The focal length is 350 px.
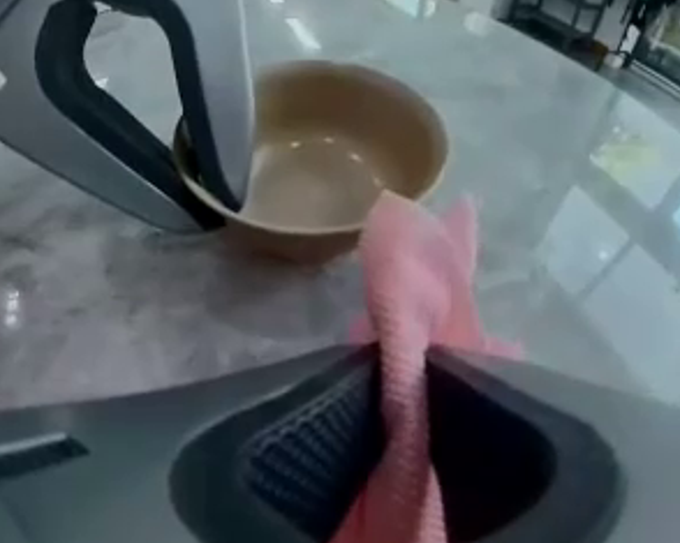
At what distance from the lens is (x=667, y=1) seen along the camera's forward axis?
1.147m

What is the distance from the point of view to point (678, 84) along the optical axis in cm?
166.0

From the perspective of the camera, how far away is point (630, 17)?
1.494 meters

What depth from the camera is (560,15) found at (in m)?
1.985
